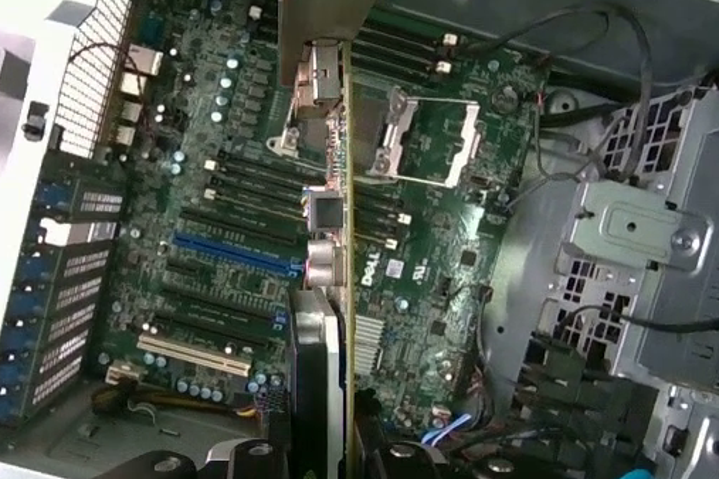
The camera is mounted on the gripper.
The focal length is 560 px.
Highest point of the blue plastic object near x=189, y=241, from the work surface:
1.9 cm
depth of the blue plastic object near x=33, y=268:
31.0 cm
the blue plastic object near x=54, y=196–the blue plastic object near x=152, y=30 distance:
16.9 cm
